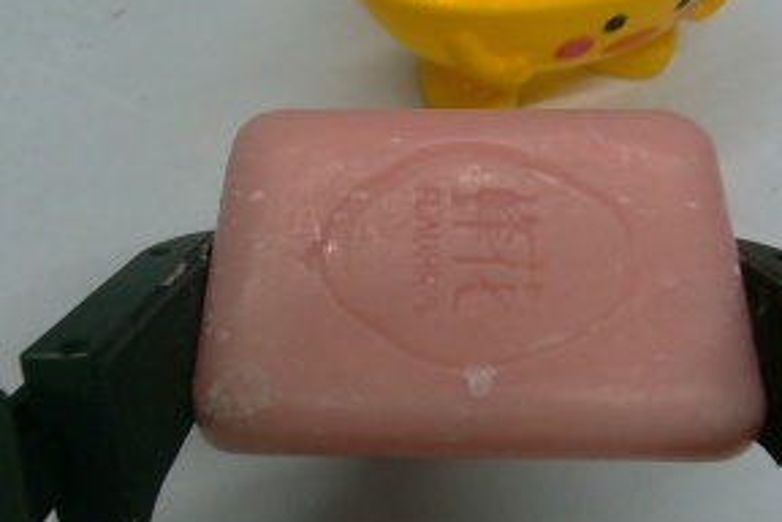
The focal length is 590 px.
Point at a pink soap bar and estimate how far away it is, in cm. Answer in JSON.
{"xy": [476, 303], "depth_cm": 7.7}
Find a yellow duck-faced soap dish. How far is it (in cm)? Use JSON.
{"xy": [568, 9], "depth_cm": 13.1}
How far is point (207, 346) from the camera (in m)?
0.078
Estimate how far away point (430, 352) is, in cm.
7.5
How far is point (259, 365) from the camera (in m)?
0.076
